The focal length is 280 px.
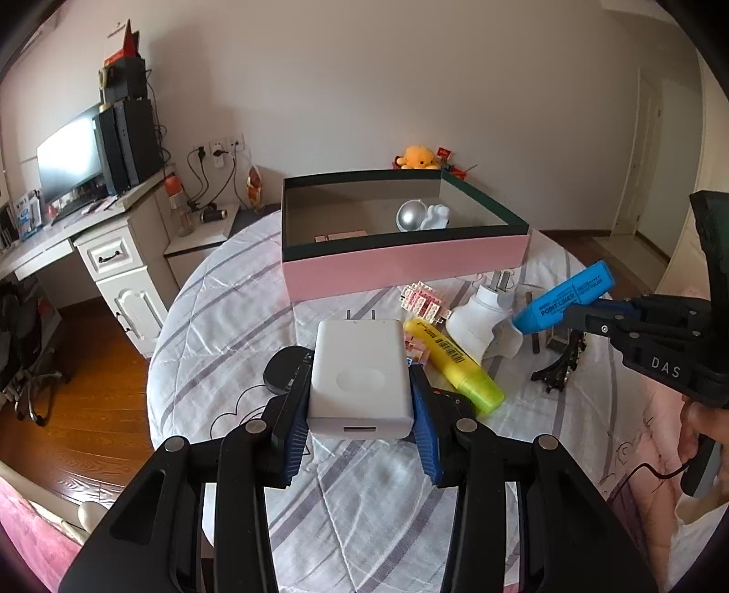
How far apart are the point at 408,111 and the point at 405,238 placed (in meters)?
1.282

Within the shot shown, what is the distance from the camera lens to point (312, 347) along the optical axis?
0.726 feet

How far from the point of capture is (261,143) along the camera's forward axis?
110.2cm

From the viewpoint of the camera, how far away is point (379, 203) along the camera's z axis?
0.446 meters

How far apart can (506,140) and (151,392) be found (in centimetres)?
191.3

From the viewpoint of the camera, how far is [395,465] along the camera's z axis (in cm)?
14.7

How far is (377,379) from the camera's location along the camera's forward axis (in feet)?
0.335

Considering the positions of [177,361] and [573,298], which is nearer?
[573,298]

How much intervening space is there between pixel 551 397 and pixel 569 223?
2556 mm

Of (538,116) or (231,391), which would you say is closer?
(231,391)

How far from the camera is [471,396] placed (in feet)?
0.570

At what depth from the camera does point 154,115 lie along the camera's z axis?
81.5cm

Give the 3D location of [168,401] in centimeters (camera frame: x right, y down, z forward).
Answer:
(-14.9, 8.0, 17.5)

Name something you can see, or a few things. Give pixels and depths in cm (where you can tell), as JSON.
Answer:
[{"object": "warm wooden plank floor", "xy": [82, 365]}, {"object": "white charger", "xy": [359, 373], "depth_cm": 10.4}]

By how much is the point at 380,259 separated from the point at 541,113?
1.952m

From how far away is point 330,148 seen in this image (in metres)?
1.207

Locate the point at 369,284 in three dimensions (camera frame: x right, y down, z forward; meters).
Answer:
(0.012, -0.015, 0.275)

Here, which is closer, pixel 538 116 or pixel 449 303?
pixel 449 303
